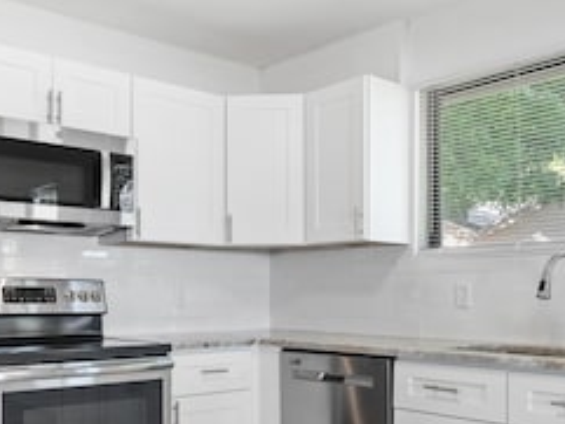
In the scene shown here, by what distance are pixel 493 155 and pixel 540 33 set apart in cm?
55

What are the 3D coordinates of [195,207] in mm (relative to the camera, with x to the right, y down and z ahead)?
(-433, -13, 3559)

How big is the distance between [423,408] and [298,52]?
225 centimetres

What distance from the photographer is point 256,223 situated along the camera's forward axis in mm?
3683

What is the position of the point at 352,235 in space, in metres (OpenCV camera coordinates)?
(0.32, 0.12, 3.47)

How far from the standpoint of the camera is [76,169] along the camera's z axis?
10.1 ft

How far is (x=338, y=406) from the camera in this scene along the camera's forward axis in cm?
299

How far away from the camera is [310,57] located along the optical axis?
4185 millimetres

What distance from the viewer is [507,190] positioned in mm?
3366

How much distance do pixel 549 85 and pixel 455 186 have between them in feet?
1.96

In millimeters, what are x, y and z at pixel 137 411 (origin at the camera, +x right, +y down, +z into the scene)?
(-594, 814, 2841)

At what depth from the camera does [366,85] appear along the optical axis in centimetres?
353

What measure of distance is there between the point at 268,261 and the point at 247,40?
1.24 meters

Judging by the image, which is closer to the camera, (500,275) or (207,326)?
(500,275)

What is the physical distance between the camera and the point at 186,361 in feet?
10.0

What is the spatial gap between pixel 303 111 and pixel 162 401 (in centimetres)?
165

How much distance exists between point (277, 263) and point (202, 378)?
50.0 inches

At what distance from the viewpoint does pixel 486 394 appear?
2.52 metres

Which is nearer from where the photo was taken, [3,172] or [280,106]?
[3,172]

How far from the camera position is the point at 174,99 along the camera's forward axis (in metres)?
3.55
